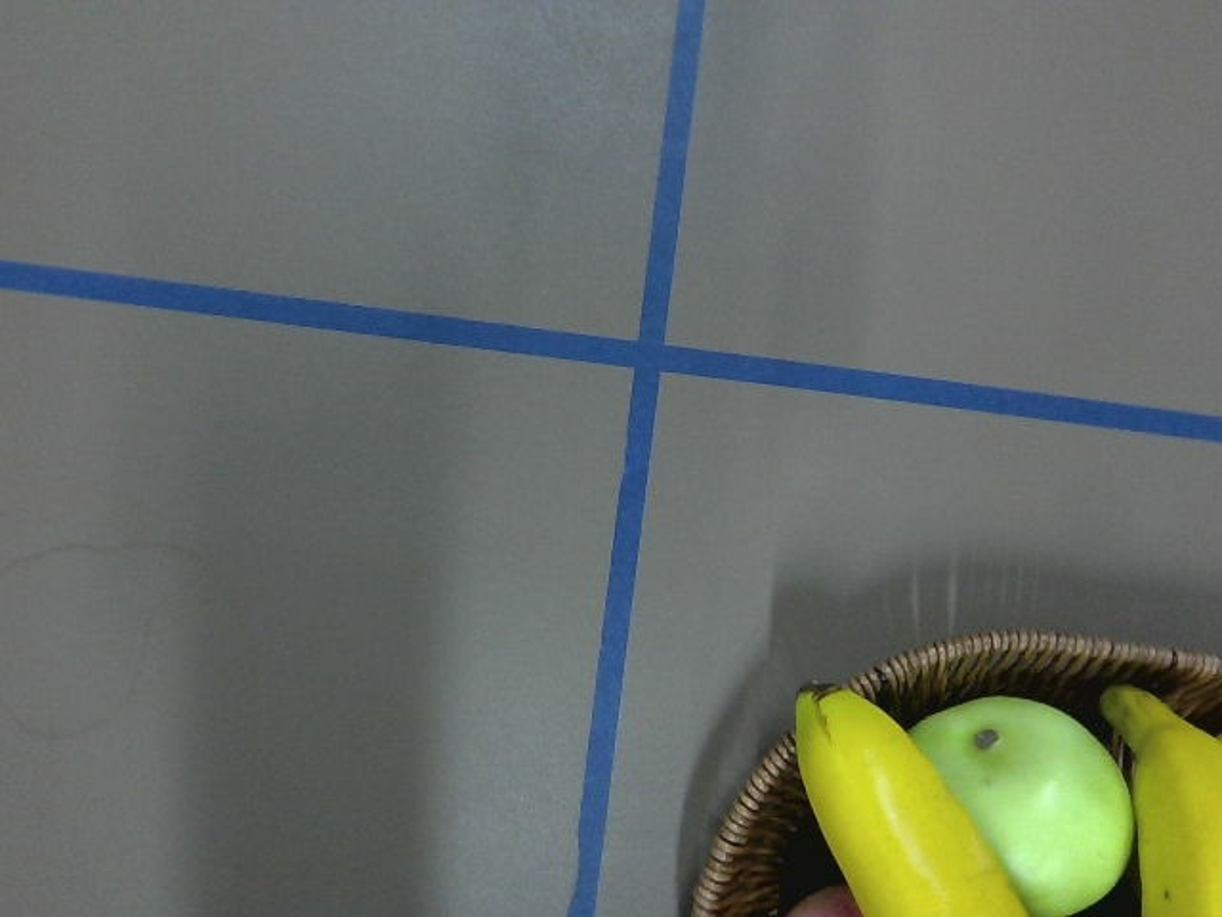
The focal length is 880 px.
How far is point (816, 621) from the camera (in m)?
0.336
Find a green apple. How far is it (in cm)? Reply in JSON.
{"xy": [1012, 784], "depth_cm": 27.6}
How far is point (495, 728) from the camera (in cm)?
32.7
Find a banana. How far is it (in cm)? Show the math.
Location: (886, 801)
Edge pixels: (829, 849), (946, 787)
Apparent size = √((946 - 829)² + (849 - 787)²) = 132 px
True size ≈ 3.9 cm
Depth = focal length × true size / apparent size = 880 × 3.9 / 132 = 26.0 cm
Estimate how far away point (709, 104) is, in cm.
33.0
